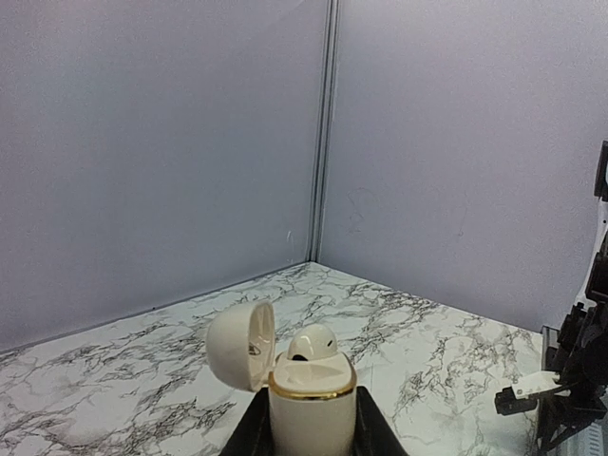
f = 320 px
How far away does the charging case at pixel (312, 418) sit from the point where this was shot in meters? Use a full sentence.
Answer:
The range from the camera to the charging case at pixel (312, 418) is 0.067 m.
If I'm looking through this camera, how far away is the surface at (562, 59) in meters? Use a full sentence.
Answer:
The range from the camera to the surface at (562, 59) is 0.500 m.
Say the depth of the surface at (501, 123). [meters] Use a full sentence.
Answer:
The depth of the surface at (501, 123) is 0.636 m.
Distance from the surface at (411, 390) to the charging case at pixel (312, 418) in meters? Use a full sentence.
Answer:
Going straight from the charging case at pixel (312, 418) to the surface at (411, 390) covers 0.449 m.
